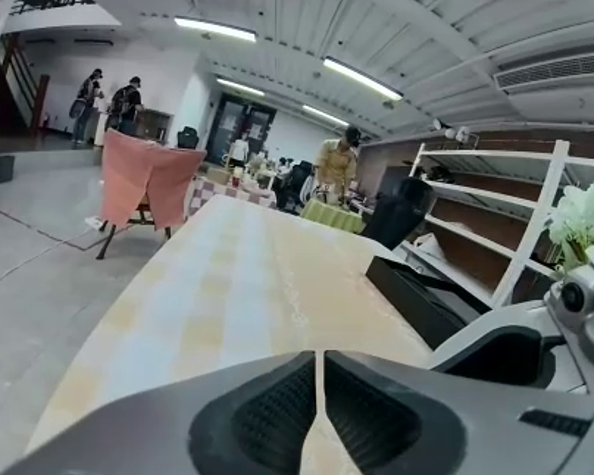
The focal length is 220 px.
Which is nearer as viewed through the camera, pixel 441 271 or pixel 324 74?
pixel 441 271

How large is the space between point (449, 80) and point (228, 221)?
135.31 inches

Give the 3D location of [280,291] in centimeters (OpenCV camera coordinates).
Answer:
(-2.1, 6.5, 26.2)

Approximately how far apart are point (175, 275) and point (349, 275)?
27.8 cm

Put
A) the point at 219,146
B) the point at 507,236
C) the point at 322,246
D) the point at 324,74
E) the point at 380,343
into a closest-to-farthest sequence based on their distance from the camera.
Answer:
the point at 380,343 < the point at 322,246 < the point at 507,236 < the point at 324,74 < the point at 219,146

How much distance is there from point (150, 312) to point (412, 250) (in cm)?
274.4

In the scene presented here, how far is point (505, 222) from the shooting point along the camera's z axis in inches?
72.69

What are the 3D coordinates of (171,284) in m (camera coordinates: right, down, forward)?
(-0.125, 0.046, 0.205)

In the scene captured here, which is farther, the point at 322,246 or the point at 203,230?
the point at 322,246

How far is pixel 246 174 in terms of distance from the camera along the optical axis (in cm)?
183.1

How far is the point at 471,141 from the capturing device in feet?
7.02

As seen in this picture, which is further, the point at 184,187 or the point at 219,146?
the point at 219,146

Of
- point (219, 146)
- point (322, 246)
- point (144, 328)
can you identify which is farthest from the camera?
point (219, 146)

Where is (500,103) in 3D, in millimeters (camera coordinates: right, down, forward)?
(2603, -1793, 1959)

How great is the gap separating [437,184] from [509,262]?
1183 millimetres

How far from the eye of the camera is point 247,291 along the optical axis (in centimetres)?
23.9

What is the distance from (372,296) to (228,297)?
0.736 feet

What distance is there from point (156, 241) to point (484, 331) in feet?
7.23

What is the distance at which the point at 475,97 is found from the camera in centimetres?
219.9

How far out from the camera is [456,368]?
11.3 centimetres

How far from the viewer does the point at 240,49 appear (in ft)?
11.12

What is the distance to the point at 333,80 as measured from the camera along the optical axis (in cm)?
364.7

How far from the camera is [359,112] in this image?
476.9cm
